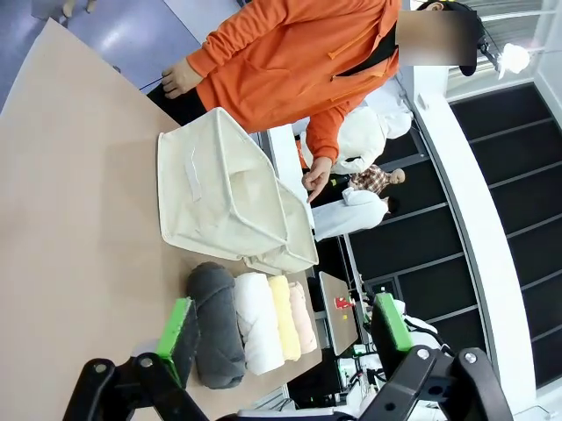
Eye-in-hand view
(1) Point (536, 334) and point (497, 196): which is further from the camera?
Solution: Of point (536, 334) and point (497, 196), the more distant from the viewpoint is point (497, 196).
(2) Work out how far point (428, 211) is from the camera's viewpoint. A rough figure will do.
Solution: From the lens, point (428, 211) is about 4.2 metres away.
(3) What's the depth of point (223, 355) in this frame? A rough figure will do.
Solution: Measured from the camera, point (223, 355) is 0.5 metres away.
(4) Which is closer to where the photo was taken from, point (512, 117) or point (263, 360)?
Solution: Between point (512, 117) and point (263, 360), the one closer to the camera is point (263, 360).
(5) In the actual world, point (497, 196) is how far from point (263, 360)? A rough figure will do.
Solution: A string stretched from point (497, 196) to point (263, 360) would measure 4.3 metres.
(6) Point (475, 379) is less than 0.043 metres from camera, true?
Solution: no
